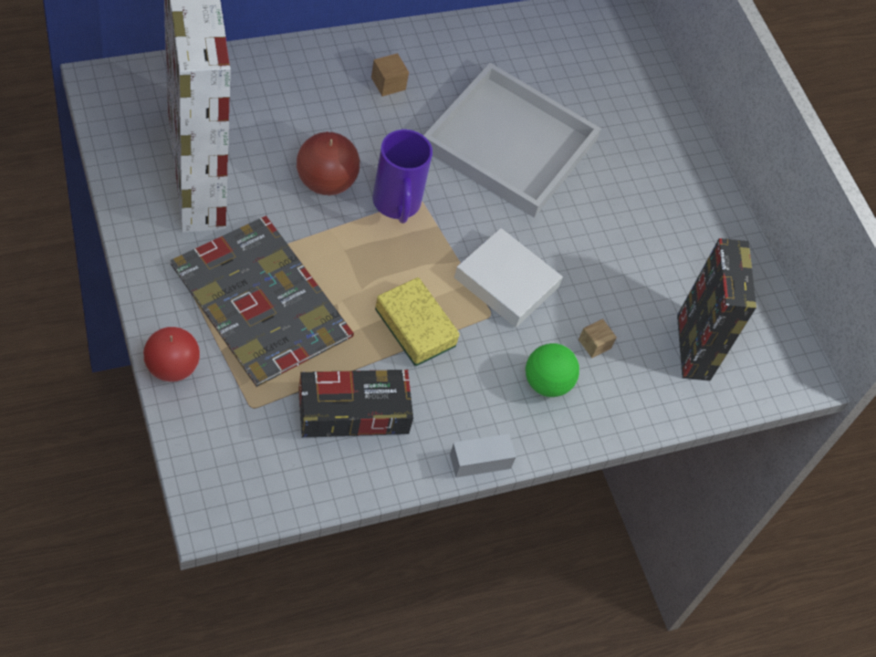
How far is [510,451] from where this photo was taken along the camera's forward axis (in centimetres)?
165.8

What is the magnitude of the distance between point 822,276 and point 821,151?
0.165m

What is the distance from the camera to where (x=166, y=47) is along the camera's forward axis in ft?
5.789

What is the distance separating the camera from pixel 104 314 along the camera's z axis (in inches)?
96.84

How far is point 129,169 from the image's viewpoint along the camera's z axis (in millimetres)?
1831

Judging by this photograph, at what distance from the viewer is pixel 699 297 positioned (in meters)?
1.743

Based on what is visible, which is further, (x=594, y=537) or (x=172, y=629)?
(x=594, y=537)

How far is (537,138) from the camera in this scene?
1.955 meters

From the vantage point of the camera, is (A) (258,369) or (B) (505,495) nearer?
(A) (258,369)

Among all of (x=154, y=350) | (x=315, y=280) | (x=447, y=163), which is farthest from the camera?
(x=447, y=163)

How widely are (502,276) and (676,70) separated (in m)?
0.496

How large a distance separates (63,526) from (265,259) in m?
0.913

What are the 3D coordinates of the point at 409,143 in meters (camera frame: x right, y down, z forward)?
(-0.037, -0.238, 1.813)

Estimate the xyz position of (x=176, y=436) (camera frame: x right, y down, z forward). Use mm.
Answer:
(-306, 126, 1642)

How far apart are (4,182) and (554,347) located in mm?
1525

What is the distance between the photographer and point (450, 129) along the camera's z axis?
1.941 metres

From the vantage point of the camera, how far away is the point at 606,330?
1.769 meters
